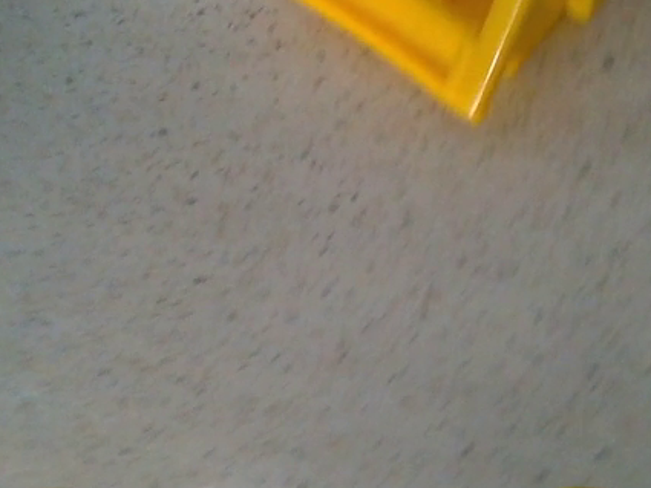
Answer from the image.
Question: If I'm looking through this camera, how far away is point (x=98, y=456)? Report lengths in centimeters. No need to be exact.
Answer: 28 centimeters

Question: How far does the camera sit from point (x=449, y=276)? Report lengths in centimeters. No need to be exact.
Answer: 23 centimeters

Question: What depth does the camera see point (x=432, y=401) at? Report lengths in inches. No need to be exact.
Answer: 9 inches

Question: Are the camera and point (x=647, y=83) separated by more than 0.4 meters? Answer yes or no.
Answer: No

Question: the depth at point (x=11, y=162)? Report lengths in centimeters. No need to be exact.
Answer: 33 centimeters

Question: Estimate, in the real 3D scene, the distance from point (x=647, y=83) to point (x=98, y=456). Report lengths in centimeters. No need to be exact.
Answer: 28 centimeters

